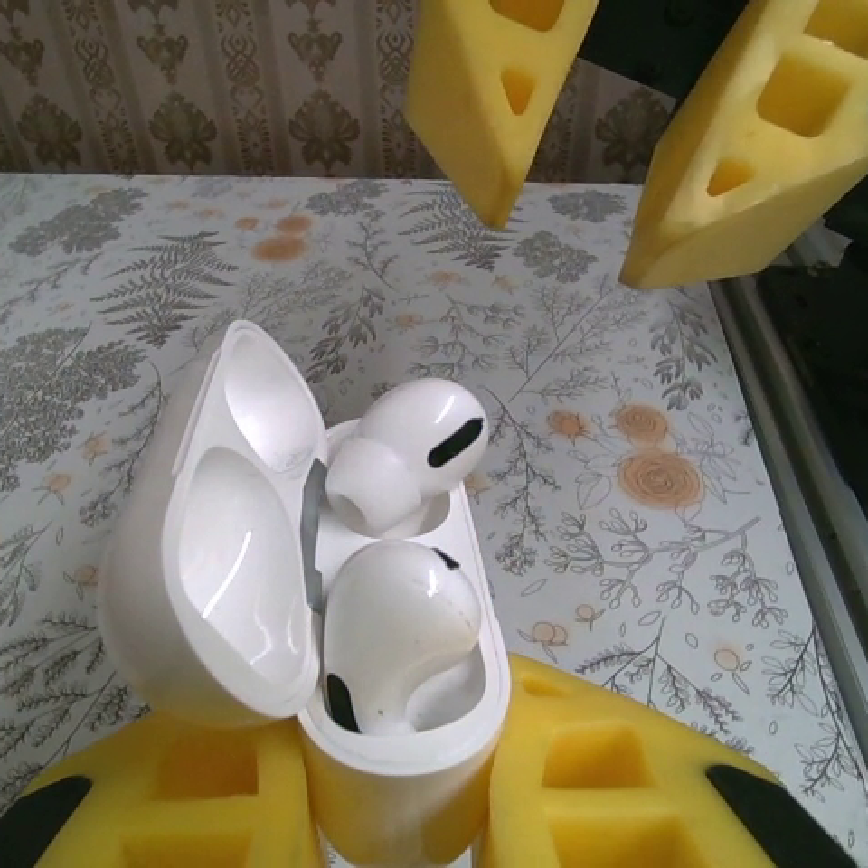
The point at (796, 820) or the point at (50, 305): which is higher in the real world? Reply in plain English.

It's the point at (796, 820).

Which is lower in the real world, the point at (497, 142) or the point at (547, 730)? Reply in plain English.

It's the point at (547, 730).

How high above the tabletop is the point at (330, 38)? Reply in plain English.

It's 4.0 inches up.

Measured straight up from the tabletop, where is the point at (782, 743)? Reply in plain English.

It's 0.0 inches up.

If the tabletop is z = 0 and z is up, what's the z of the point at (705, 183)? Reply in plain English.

Its height is 8.3 inches.

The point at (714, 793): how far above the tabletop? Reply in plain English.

It's 7.5 inches up.

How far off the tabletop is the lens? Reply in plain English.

The camera is at 10.0 inches.

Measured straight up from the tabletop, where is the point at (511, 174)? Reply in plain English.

It's 8.3 inches up.

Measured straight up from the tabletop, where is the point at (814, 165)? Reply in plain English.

It's 8.3 inches up.

